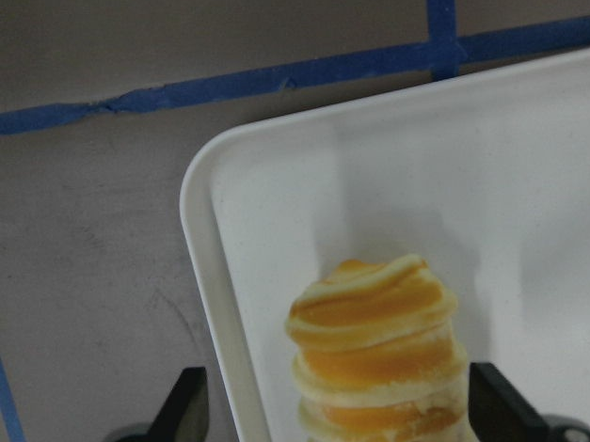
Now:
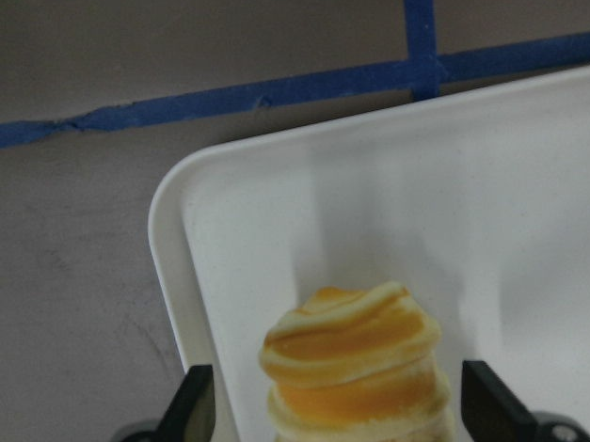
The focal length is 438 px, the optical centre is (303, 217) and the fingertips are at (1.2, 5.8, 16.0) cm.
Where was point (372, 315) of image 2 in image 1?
[393, 284]
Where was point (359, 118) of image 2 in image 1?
[383, 96]
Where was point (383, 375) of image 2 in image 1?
[404, 340]
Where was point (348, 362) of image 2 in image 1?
[370, 328]
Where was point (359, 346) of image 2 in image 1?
[381, 313]
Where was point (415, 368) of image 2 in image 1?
[434, 334]
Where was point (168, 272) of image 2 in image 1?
[198, 247]
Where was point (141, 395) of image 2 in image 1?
[169, 366]
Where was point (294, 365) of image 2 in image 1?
[318, 331]
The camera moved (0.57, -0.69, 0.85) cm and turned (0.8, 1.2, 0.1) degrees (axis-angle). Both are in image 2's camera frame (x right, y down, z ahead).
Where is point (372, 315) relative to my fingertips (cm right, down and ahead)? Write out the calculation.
Match in image 1: (393, 284)
Lens distortion: small
Corrected for the turn = (393, 284) rotated by (-0.8, -1.2, -0.1) degrees = (384, 290)
Parallax in y = 290 − 315 = -25 px
Pixels from centre = 290 − 217 = 73 px
Depth = (focal length × move down − pixels from centre × move ahead) / parallax = (438 × (-0.69) − 73 × 0.85) / (-25) = (-302.22 − 62.05) / (-25) = -364.27 / (-25) = 14.6 cm
Right of the camera = (x − centre x) × depth / focal length = (372 − 303) × 14.6 / 438 = 2.3 cm
Down from the camera = (y − centre y) × depth / focal length = (315 − 217) × 14.6 / 438 = 3.3 cm
From the fingertips = (right, down, depth) − fingertips = (2.3, 3.3, 14.6) − (1.2, 5.8, 16.0) = (1.1, -2.5, -1.4) cm
Between the fingers? no
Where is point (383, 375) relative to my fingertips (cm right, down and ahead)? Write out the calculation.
Match in image 1: (404, 340)
Lens distortion: small
Corrected for the turn = (404, 340) rotated by (-0.8, -1.2, -0.1) degrees = (395, 346)
Parallax in y = 346 − 375 = -29 px
Pixels from centre = 346 − 217 = 129 px
Depth = (focal length × move down − pixels from centre × move ahead) / parallax = (438 × (-0.69) − 129 × 0.85) / (-29) = (-302.22 − 109.65) / (-29) = -411.87 / (-29) = 14.2 cm
Right of the camera = (x − centre x) × depth / focal length = (383 − 303) × 14.2 / 438 = 2.6 cm
Down from the camera = (y − centre y) × depth / focal length = (375 − 217) × 14.2 / 438 = 5.1 cm
From the fingertips = (right, down, depth) − fingertips = (2.6, 5.1, 14.2) − (1.2, 5.8, 16.0) = (1.4, -0.7, -1.8) cm
Between the fingers? yes
